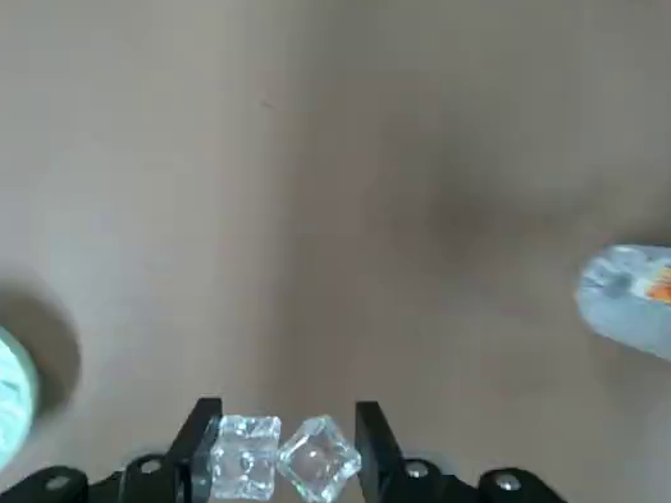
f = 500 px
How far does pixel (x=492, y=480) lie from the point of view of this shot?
Depth: 10.1 centimetres.
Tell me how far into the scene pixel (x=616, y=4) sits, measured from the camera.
45.4 centimetres or so.
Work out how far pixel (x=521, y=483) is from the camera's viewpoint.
Approximately 10.2 centimetres.
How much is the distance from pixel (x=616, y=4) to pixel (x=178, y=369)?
I'd say 50.5 centimetres.
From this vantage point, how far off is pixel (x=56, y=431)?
Pixel (x=56, y=431) sits about 40.9 centimetres away.
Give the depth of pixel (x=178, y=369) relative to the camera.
I'd estimate 42.1 centimetres.
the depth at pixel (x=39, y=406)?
It's roughly 40.5 centimetres from the lens.
